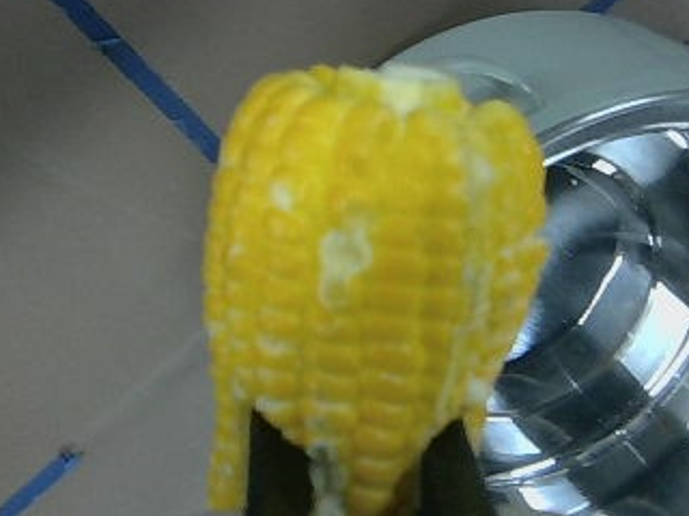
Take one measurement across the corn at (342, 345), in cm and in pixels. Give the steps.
Physical size ≈ 4.3 cm
Endpoints: (212, 345), (509, 345)
Size in the image = 509 − 212 = 297 px
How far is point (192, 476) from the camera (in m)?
0.482
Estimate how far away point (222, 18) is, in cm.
41.8
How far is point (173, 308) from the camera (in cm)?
45.3
